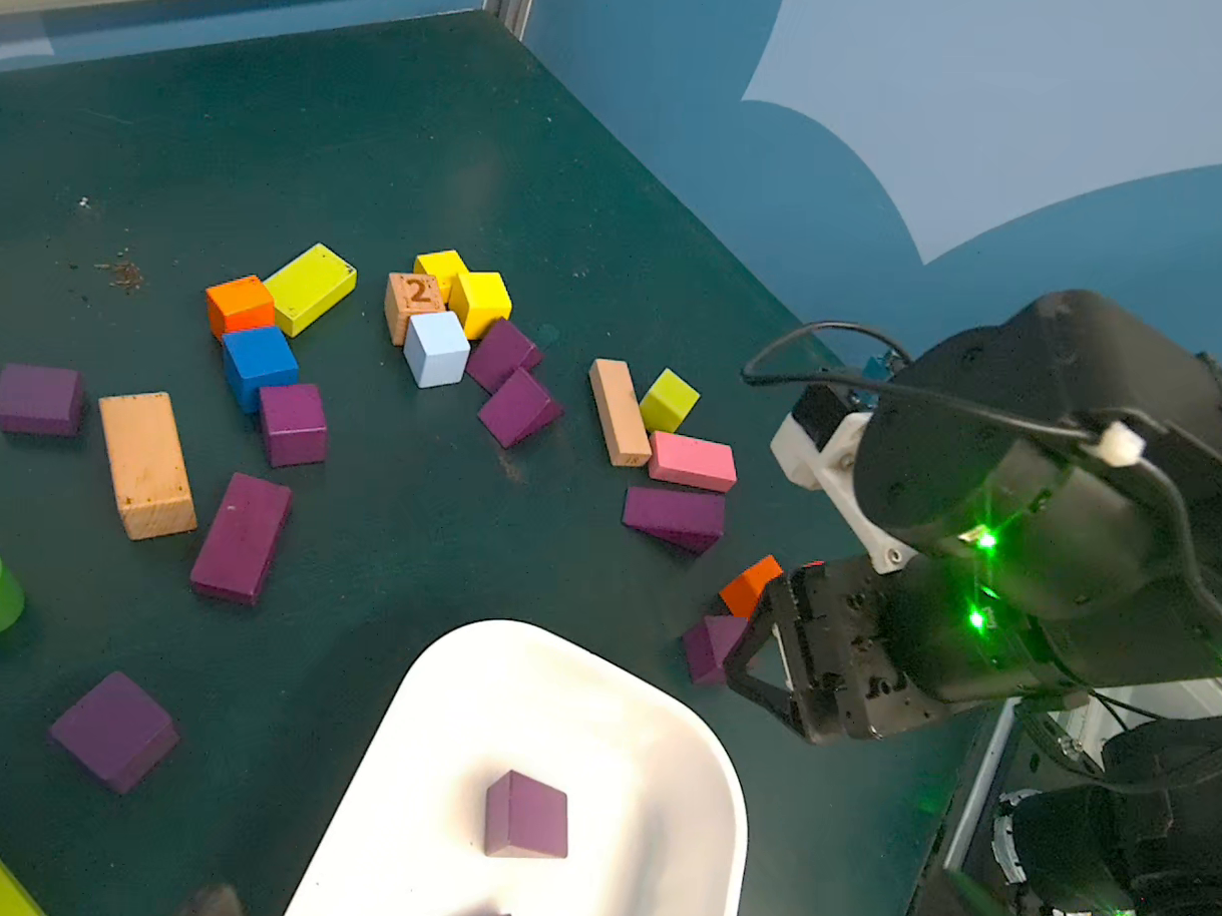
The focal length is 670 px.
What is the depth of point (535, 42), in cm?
68.1
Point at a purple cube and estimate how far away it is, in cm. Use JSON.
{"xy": [117, 730], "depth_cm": 25.6}
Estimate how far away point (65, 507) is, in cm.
31.2
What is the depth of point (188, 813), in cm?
27.7
